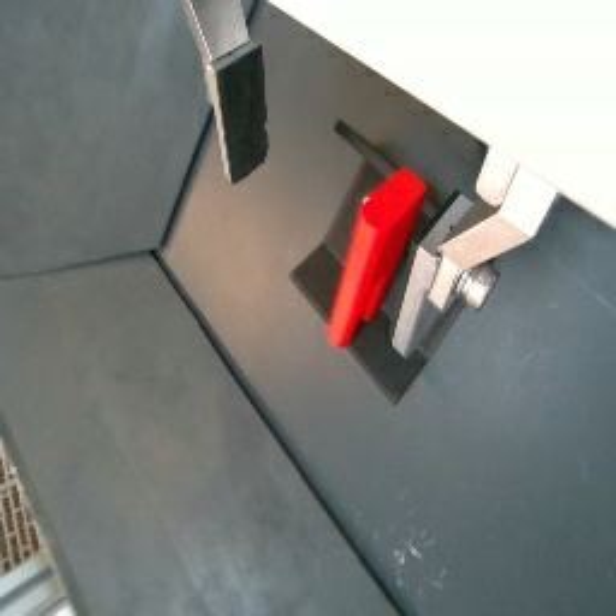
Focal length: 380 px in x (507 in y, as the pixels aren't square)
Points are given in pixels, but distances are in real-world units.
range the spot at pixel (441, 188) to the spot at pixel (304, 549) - 26.6 centimeters
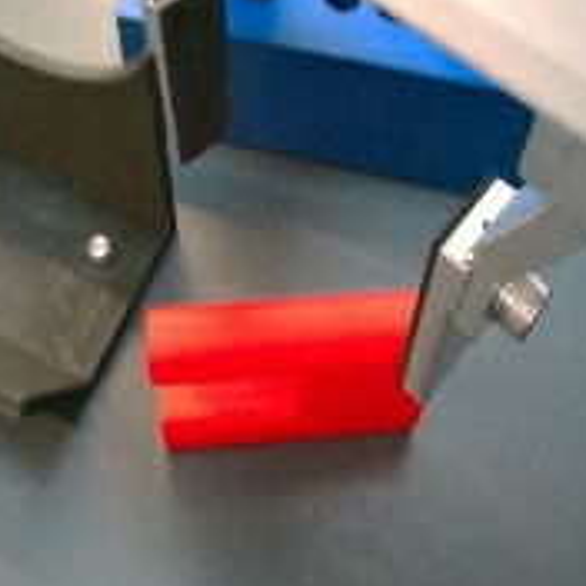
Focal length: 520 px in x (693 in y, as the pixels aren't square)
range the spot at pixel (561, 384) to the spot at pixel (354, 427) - 9.6 centimeters
